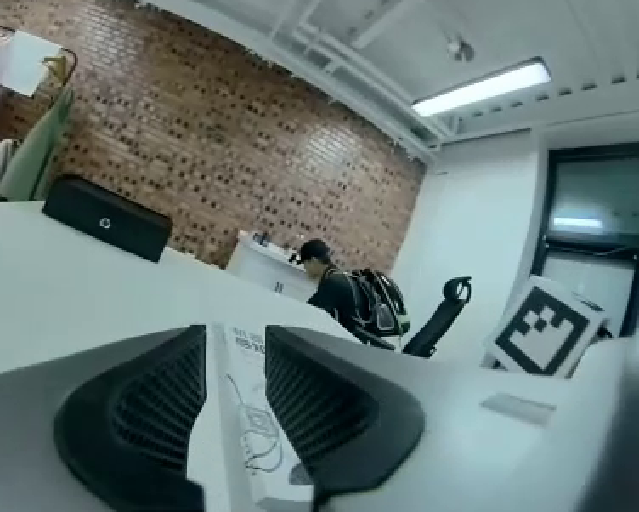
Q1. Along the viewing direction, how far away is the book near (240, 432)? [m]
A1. Approx. 0.172 m.

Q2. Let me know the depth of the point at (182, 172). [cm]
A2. Approx. 182.3 cm.

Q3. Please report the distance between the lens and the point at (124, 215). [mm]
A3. Approx. 355 mm.

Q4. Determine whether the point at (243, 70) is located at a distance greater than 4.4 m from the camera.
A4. No.

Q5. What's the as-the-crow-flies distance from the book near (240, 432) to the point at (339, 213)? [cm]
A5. Approx. 253.2 cm.

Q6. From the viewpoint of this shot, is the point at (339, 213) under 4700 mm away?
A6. Yes.

